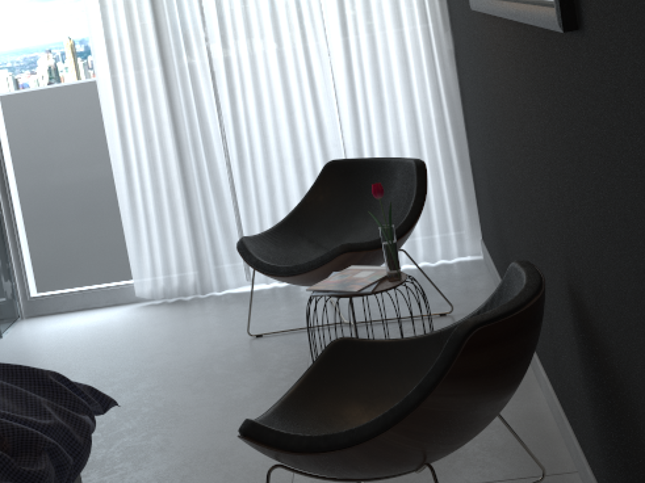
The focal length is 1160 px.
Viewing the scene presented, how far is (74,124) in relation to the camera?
6131 mm

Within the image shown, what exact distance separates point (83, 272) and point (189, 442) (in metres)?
2.36

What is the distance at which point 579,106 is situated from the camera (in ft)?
8.11

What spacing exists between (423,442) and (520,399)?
1366mm

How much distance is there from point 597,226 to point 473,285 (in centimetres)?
310

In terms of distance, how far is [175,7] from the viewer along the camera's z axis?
5880 millimetres

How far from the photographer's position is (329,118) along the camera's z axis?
5.97 metres

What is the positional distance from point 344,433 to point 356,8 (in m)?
3.45

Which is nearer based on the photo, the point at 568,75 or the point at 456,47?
the point at 568,75

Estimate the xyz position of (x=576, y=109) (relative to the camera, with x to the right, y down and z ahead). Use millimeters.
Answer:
(546, -286, 2526)

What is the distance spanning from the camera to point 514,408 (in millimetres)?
4040

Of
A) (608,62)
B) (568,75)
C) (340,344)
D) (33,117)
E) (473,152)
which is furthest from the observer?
(33,117)

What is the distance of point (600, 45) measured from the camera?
2.14m

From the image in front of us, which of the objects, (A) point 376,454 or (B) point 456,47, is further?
(B) point 456,47

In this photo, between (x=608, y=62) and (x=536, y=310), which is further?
(x=536, y=310)

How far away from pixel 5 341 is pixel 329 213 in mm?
1811

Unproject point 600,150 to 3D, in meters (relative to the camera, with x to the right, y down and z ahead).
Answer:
(0.55, -0.18, 2.32)

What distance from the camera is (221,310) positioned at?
585 centimetres

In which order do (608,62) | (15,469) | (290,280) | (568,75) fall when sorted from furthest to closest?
1. (290,280)
2. (15,469)
3. (568,75)
4. (608,62)

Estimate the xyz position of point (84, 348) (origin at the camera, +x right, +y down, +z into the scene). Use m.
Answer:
(-1.14, 0.51, 5.55)

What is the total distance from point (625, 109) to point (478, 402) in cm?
101

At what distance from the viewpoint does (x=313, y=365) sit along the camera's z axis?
3.47 m

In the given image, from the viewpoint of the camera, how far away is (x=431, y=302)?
5431 millimetres
